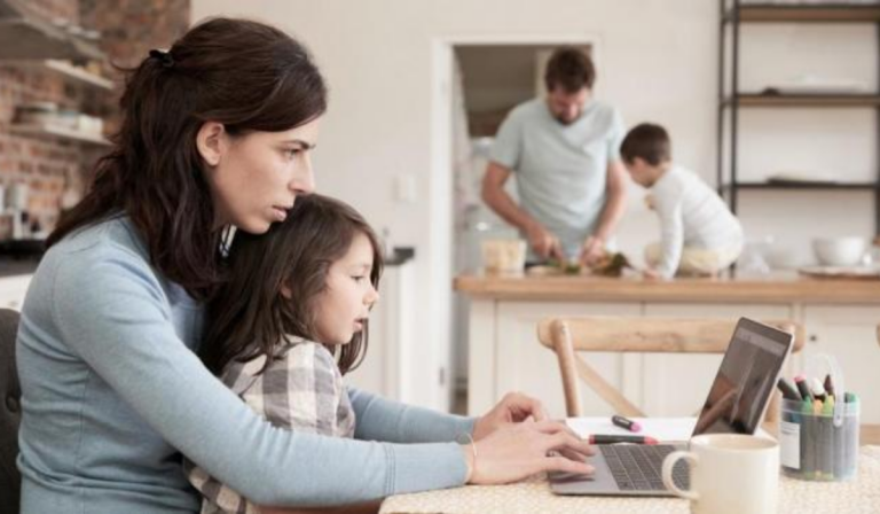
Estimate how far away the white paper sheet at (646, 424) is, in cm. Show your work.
Opposite edges: (566, 424), (695, 425)
Real size parallel to the image plane ≈ 18.6 cm
Apparent size = √((695 − 566)² + (425 − 424)²) = 129 px
Focal length ≈ 1070 px
Distance = focal length × real size ÷ apparent size = 1070 × 18.6 ÷ 129 = 154.3 cm
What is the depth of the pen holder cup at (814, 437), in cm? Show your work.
Opposite edges: (846, 393), (845, 479)
Real size parallel to the image plane ≈ 9.9 cm
Apparent size = √((846 − 845)² + (479 − 393)²) = 86 px
Distance = focal length × real size ÷ apparent size = 1070 × 9.9 ÷ 86 = 123.2 cm
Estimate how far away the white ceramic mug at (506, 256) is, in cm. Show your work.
Opposite edges: (482, 255), (525, 255)
Real size parallel to the image plane ≈ 13.5 cm
Apparent size = 525 − 482 = 43 px
Distance = focal length × real size ÷ apparent size = 1070 × 13.5 ÷ 43 = 335.9 cm
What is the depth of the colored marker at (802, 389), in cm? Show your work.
Opposite edges: (799, 375), (811, 402)
Real size parallel to the image plane ≈ 3.5 cm
Apparent size = √((811 − 799)² + (402 − 375)²) = 30 px
Distance = focal length × real size ÷ apparent size = 1070 × 3.5 ÷ 30 = 124.8 cm
